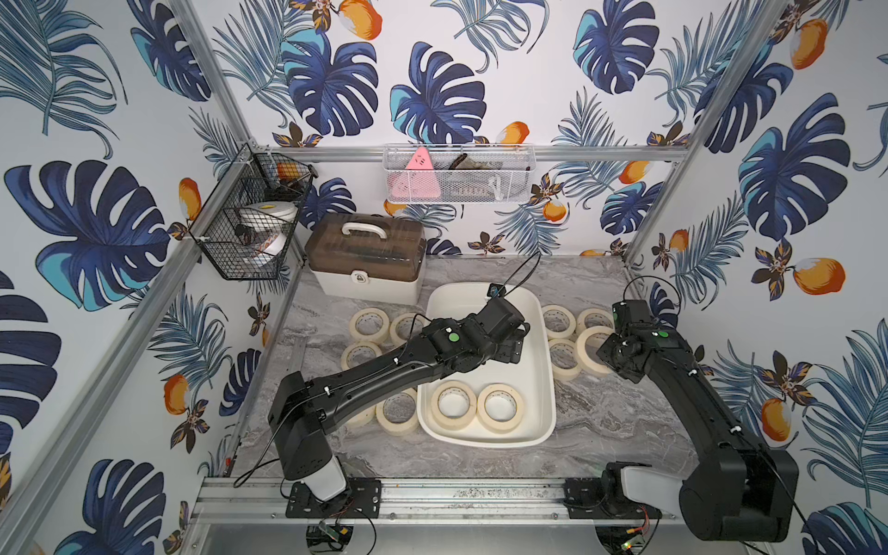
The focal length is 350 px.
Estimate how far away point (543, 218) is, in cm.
113.7
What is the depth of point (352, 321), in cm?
102.6
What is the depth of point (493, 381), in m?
0.94
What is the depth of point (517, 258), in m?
1.26
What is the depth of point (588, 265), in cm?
121.8
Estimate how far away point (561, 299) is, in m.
1.12
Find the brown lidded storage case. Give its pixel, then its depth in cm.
(381, 260), 100.9 cm
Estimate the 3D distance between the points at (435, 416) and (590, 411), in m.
0.40
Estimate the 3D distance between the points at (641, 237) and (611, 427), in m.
0.65
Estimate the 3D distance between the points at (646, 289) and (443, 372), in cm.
96.6
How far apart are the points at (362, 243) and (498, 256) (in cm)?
51.2
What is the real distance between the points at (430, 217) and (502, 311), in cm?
67.9
